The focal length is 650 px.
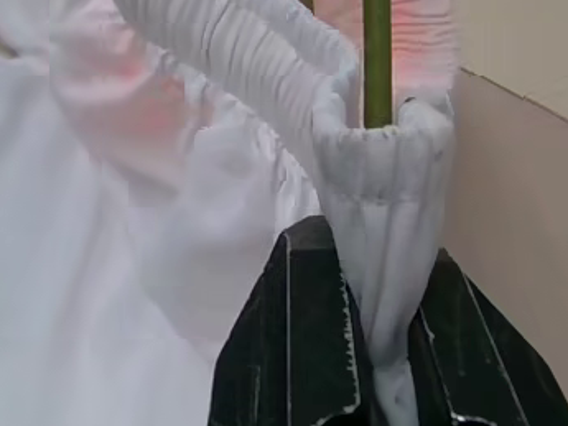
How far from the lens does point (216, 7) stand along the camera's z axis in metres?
0.097

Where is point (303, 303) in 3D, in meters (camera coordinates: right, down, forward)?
(0.002, 0.009, 0.067)

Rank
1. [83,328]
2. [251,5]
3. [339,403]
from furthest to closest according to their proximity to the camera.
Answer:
[83,328] > [251,5] > [339,403]

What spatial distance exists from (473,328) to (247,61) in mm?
51

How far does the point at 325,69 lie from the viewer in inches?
3.29

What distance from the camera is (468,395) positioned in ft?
0.199

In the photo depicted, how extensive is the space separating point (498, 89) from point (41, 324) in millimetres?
241

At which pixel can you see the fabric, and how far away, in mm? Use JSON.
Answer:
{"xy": [382, 280], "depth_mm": 67}

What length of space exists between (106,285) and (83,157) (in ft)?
0.187

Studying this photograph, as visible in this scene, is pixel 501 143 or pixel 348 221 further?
pixel 501 143

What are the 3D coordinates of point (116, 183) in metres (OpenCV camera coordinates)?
(-0.066, -0.012, 0.257)

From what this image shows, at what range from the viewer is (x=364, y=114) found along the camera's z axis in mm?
75

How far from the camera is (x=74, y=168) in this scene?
0.274 metres

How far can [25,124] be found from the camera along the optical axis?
11.14 inches

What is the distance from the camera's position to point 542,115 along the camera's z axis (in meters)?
0.323

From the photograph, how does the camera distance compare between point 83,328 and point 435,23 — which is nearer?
point 435,23

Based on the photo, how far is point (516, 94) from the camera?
1.076ft

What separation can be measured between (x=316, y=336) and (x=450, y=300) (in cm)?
1.5
